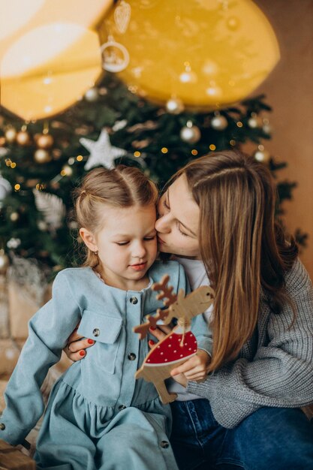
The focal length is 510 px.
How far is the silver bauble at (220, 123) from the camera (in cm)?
234.8
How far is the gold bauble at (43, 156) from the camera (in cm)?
233.8
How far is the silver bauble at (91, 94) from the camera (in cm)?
240.8
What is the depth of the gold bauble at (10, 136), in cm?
236.9
